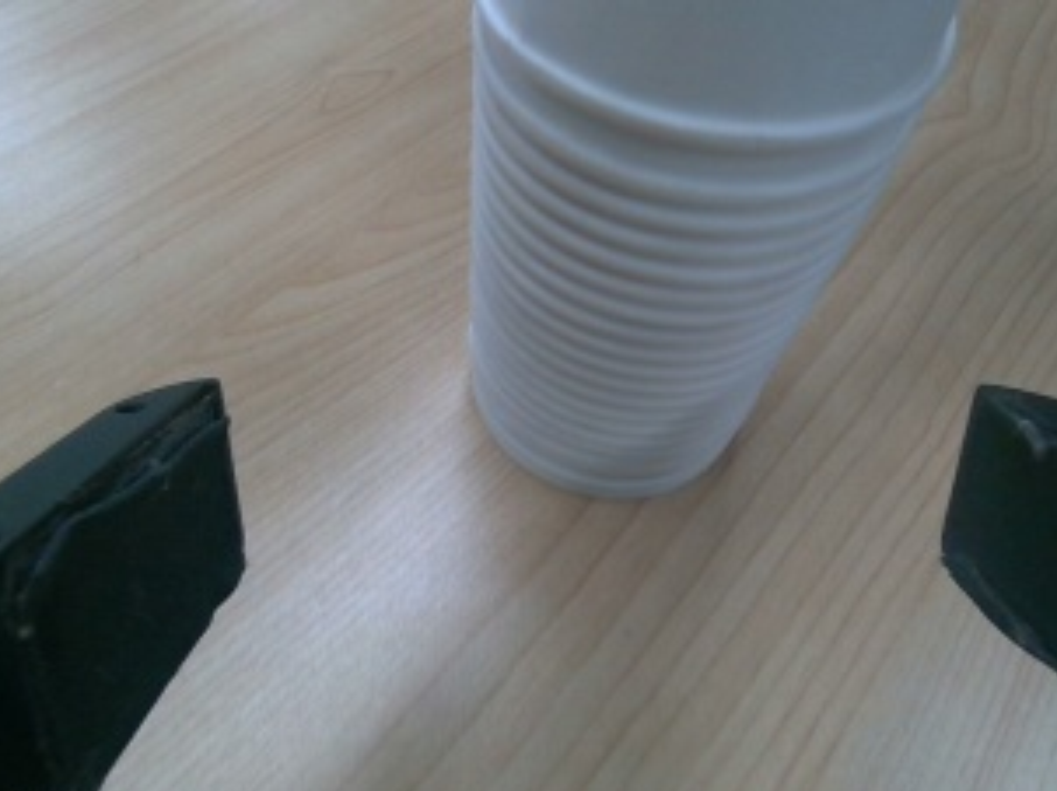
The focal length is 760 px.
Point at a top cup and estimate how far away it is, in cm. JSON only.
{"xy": [733, 64], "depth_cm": 9.1}
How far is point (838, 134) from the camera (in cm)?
10.1
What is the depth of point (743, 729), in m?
0.16
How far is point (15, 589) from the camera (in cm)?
6.0
